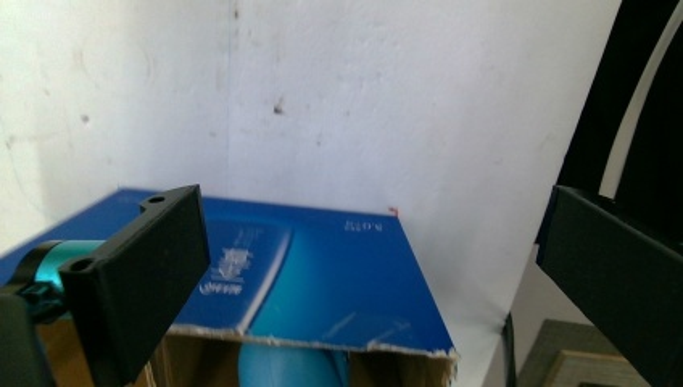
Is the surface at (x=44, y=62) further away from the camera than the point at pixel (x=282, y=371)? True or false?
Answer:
true
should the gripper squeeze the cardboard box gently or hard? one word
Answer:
Gently
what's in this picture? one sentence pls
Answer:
Two black gripper fingers frame a blue-topped cardboard box with a rough-cut open front and a light blue object inside, in front of a marked white wall.
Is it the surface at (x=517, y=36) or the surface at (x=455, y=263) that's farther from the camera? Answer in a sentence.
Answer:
When the surface at (x=517, y=36) and the surface at (x=455, y=263) are compared by camera distance, the farther is the surface at (x=455, y=263).
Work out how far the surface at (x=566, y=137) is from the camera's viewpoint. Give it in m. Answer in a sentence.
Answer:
From the lens, the surface at (x=566, y=137) is about 0.307 meters away.
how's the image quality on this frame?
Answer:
It's soft and a bit grainy, with bright light washing out the wall.
